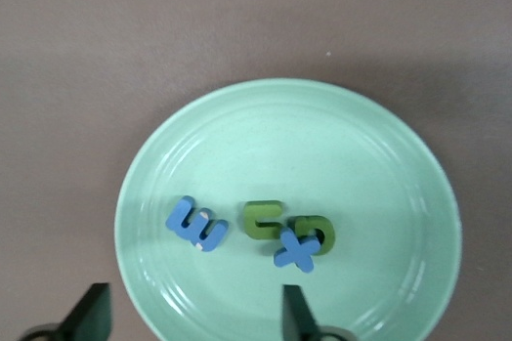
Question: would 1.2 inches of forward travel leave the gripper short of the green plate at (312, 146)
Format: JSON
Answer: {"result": true}

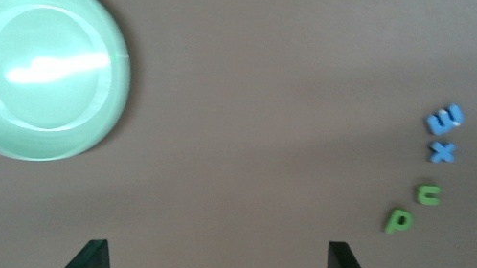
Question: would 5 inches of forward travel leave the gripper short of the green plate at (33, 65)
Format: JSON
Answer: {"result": true}

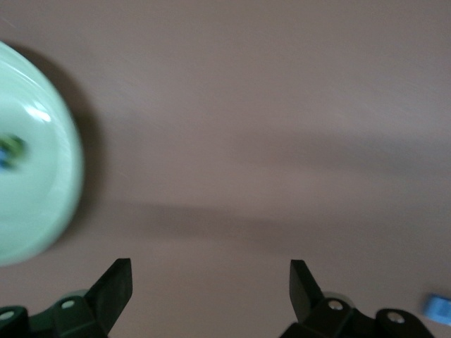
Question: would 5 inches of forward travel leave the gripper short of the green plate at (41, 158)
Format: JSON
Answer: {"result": false}

